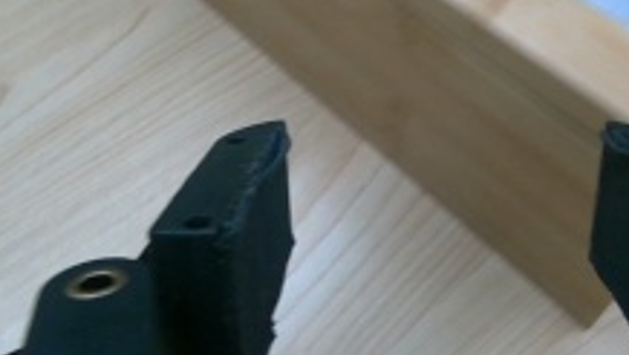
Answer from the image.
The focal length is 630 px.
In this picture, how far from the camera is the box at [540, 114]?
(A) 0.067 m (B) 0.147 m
(B) 0.147 m
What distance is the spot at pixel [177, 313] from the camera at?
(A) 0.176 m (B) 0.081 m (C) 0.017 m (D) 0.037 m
(B) 0.081 m
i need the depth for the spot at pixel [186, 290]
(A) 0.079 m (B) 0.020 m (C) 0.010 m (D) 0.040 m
(A) 0.079 m
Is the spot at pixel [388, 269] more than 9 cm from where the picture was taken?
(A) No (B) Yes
(B) Yes
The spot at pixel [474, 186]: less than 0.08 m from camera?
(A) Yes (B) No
(B) No
